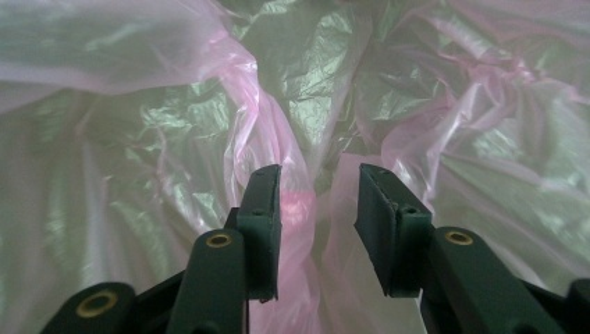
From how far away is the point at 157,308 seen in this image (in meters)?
0.064

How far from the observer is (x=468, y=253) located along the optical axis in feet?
0.217

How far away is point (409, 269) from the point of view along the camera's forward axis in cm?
8.0

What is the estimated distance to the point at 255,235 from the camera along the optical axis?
7.7 centimetres

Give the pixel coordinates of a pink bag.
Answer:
(278, 139)
